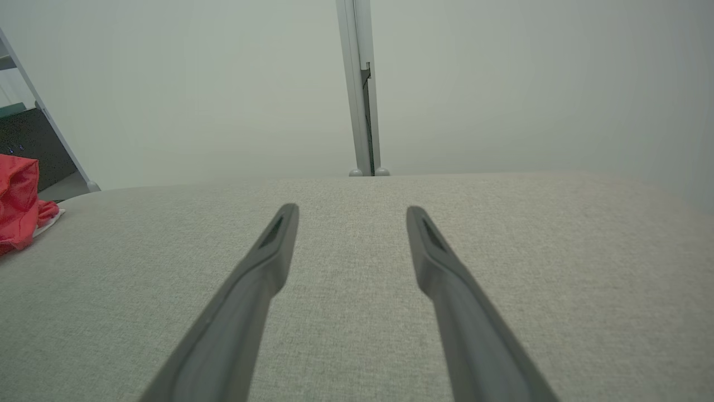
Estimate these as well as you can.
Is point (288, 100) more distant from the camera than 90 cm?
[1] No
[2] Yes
1
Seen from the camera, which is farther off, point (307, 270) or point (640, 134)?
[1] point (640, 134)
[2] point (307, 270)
1
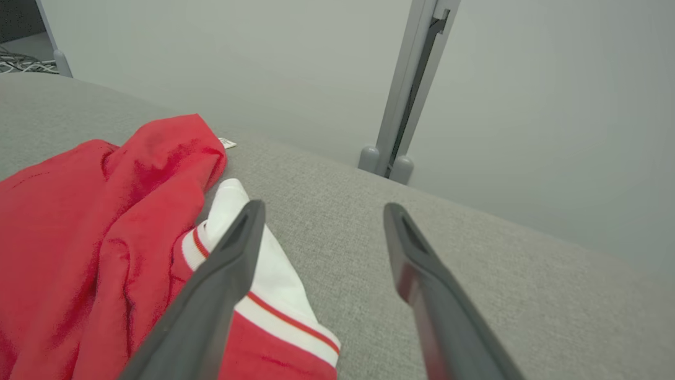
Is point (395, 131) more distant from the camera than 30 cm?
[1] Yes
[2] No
1
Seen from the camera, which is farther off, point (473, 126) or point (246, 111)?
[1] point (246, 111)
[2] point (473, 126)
1
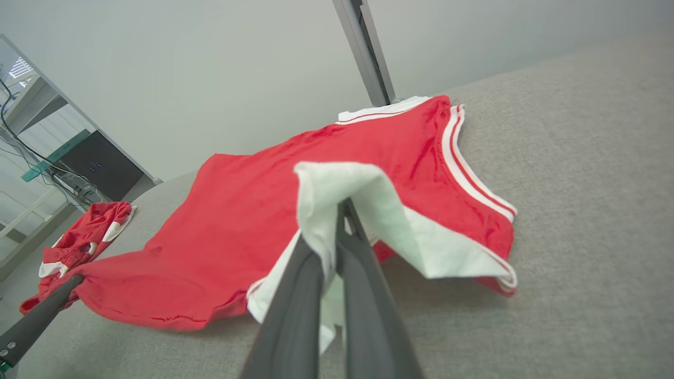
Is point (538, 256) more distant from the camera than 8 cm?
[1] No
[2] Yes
2
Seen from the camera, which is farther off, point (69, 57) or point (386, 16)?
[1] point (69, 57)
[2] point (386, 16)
1
